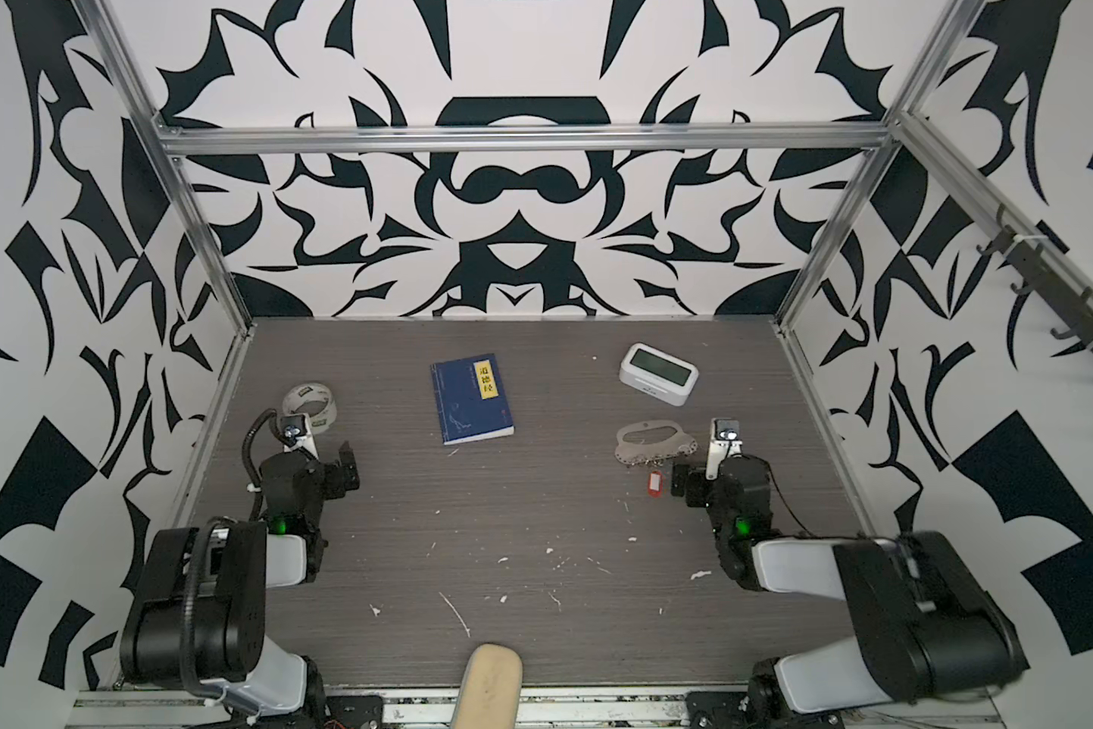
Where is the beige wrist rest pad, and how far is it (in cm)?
(485, 724), 72.4 cm
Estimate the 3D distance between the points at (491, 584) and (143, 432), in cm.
61.5
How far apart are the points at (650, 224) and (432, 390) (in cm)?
52.8
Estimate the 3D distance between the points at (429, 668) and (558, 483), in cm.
35.3
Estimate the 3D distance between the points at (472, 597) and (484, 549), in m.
0.076
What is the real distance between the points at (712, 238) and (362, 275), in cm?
70.6
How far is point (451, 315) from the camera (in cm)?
126.6
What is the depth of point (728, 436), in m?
0.809
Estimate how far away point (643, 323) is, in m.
1.234
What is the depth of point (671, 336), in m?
1.264
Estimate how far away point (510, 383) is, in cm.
111.6
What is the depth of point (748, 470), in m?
0.737
